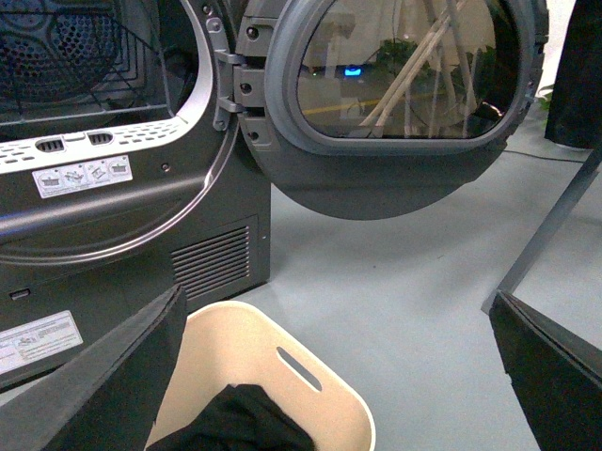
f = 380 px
For the vent grille, the width is 15 cm.
The picture puts the black garment at a depth of 50 cm.
